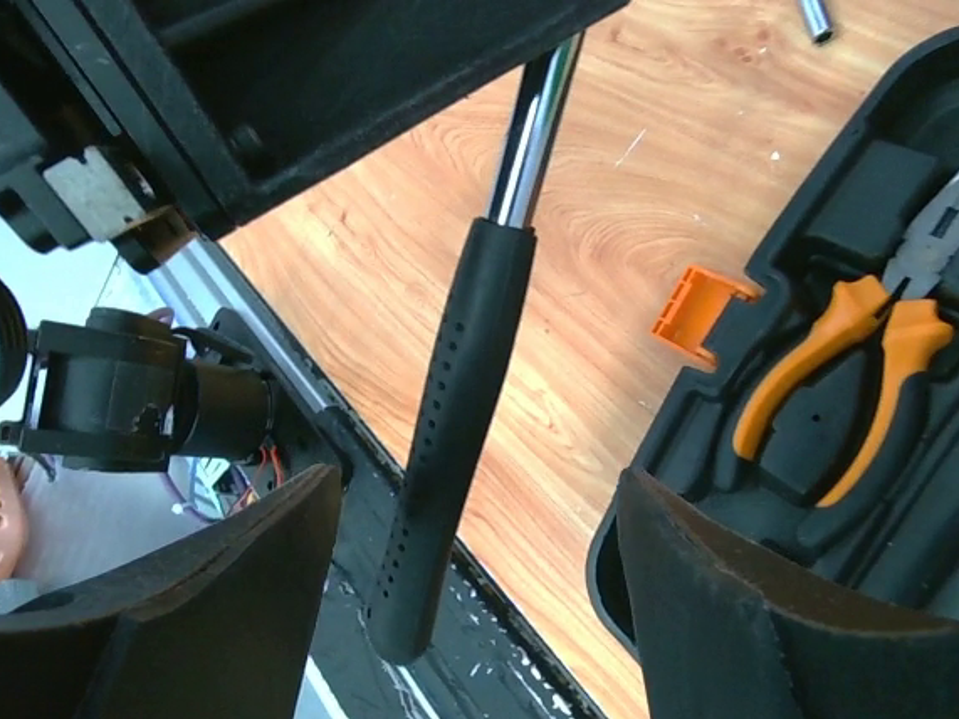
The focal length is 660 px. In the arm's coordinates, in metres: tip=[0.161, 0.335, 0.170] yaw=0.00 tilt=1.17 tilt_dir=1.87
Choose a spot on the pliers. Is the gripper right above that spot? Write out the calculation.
Pliers: at (869, 303)
Spot straight below the gripper: (475, 484)
Error right in the image ≈ 0.073 m
Error up in the image ≈ 0.067 m
Image right, in the arm's axes = (cos(yaw), sin(yaw)) = (cos(0.00), sin(0.00)) = (1.000, 0.000)
Image up, in the arm's axes = (-sin(yaw), cos(yaw)) = (0.000, 1.000)
Move = error right × image right + error up × image up = 0.073 × (1.000, 0.000) + 0.067 × (0.000, 1.000) = (0.073, 0.067) m
Goal = tip + move = (0.161, 0.335) + (0.073, 0.067) = (0.234, 0.402) m
Length of the move = √(0.073² + 0.067²) = 0.099 m
Lined up (within 0.02 m)? 0.099 ≥ 0.02, so no
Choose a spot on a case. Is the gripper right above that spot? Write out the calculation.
Case: at (936, 546)
Spot straight below the gripper: (475, 484)
Error right in the image ≈ 0.083 m
Error up in the image ≈ -0.015 m
Image right, in the arm's axes = (cos(yaw), sin(yaw)) = (cos(0.00), sin(0.00)) = (1.000, 0.000)
Image up, in the arm's axes = (-sin(yaw), cos(yaw)) = (0.000, 1.000)
Move = error right × image right + error up × image up = 0.083 × (1.000, 0.000) + (-0.015) × (0.000, 1.000) = (0.083, -0.015) m
Goal = tip + move = (0.161, 0.335) + (0.083, -0.015) = (0.244, 0.320) m
Length of the move = √(0.083² + (-0.015)²) = 0.084 m
Lined up (within 0.02 m)? 0.084 ≥ 0.02, so no
